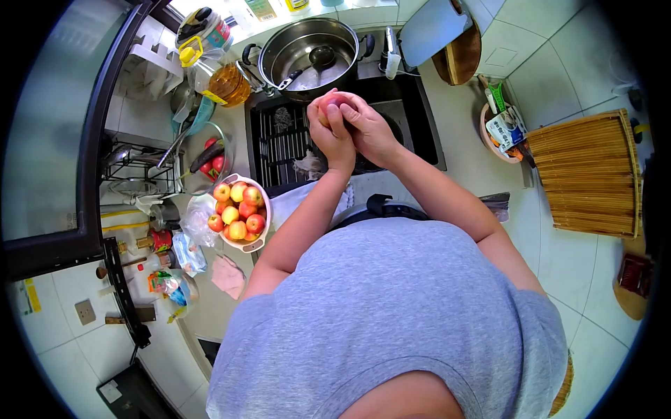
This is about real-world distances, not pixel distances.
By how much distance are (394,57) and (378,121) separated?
253 mm

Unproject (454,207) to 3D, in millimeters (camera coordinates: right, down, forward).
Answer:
(200, -1, 309)

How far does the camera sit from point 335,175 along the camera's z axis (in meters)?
0.365

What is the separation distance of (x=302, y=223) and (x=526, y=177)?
2.669 ft

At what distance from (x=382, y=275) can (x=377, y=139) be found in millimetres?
204

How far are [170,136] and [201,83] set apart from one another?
10.35 inches

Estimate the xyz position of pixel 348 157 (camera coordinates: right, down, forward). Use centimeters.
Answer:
(2.8, -8.4, 35.3)

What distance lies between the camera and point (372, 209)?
1.256ft

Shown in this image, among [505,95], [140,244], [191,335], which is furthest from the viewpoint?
[191,335]

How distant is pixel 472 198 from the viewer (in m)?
0.304

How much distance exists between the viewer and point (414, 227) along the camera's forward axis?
0.842 ft

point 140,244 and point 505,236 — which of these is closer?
point 505,236

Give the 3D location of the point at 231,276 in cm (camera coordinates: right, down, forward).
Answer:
(-38.6, 26.6, 73.3)

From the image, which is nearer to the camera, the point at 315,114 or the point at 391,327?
the point at 391,327

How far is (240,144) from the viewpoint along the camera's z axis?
728 millimetres

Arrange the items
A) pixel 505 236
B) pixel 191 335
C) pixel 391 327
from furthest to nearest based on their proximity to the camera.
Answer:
pixel 191 335
pixel 505 236
pixel 391 327

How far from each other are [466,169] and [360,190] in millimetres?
396

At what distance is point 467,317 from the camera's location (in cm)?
14.5

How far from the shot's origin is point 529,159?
0.473m

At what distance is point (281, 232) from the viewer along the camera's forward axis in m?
0.369

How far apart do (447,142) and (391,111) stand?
12.69 inches

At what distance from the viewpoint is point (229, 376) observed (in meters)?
0.142

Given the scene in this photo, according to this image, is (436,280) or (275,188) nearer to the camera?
(436,280)
